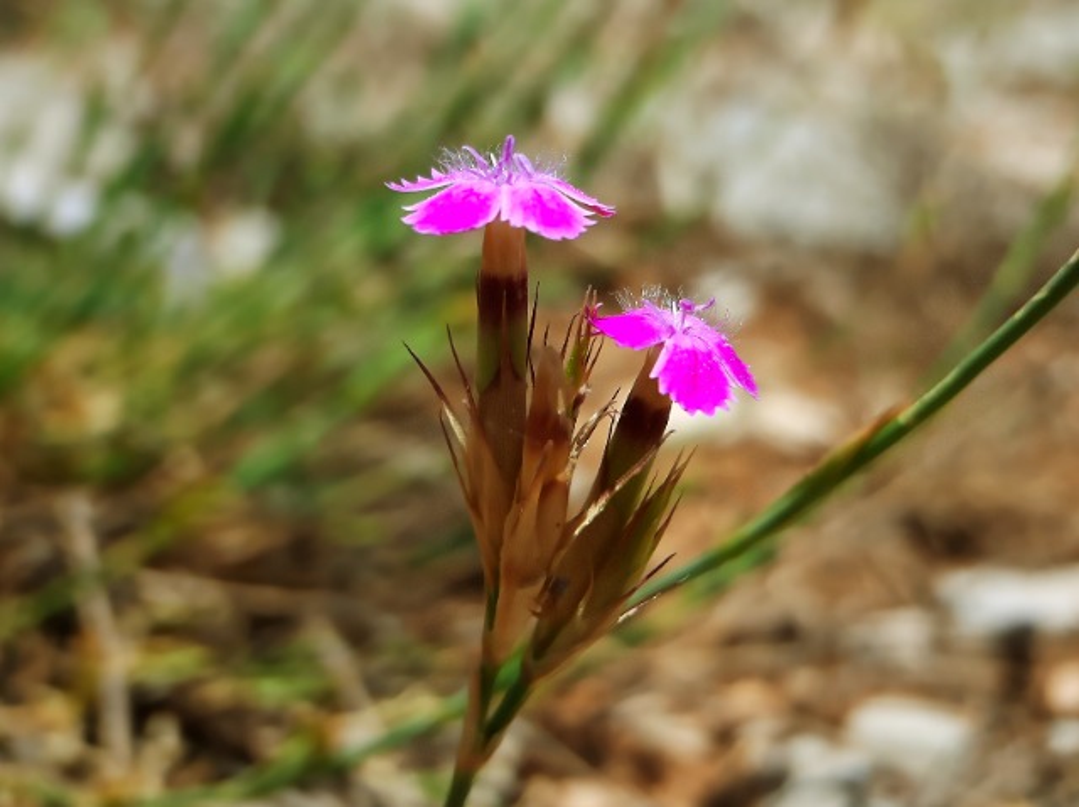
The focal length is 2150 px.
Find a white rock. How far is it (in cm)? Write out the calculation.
Location: (911, 735)
Edge pixels: (847, 720), (970, 750)
Size in the image = sqrt((970 - 847)**2 + (750 - 720)**2) = 127 px
True size ~ 1.6 cm
Depth = focal length * true size / size in the image = 2150 * 1.6 / 127 = 27.1 cm
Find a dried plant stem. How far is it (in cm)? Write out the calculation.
Location: (98, 632)
Edge pixels: (71, 494), (125, 767)
Size in the image = sqrt((125 - 71)**2 + (767 - 494)**2) = 278 px
True size ~ 3.5 cm
Depth = focal length * true size / size in the image = 2150 * 3.5 / 278 = 27.1 cm
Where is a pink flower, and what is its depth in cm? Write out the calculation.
Location: (498, 196)
Edge pixels: (386, 186), (612, 208)
Size in the image = sqrt((612 - 386)**2 + (208 - 186)**2) = 227 px
True size ~ 1.7 cm
Depth = focal length * true size / size in the image = 2150 * 1.7 / 227 = 16.1 cm
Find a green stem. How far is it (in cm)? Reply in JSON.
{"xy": [509, 706], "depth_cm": 16.8}
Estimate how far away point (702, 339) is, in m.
0.160
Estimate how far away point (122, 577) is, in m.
0.287
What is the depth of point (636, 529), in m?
0.165
